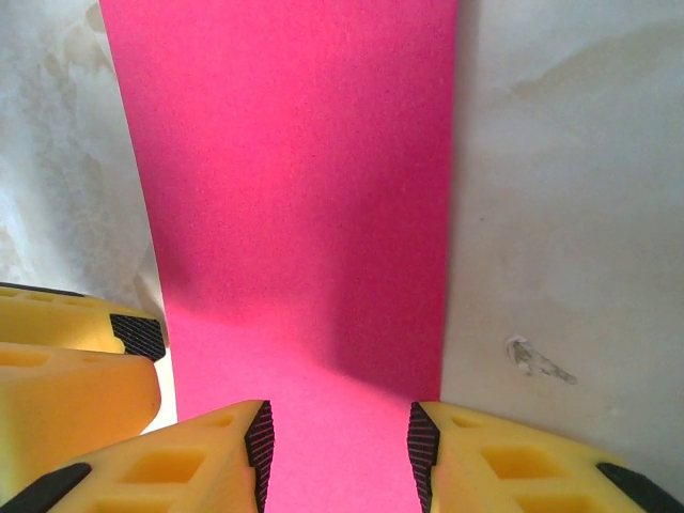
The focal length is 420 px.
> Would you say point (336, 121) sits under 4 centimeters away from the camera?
no
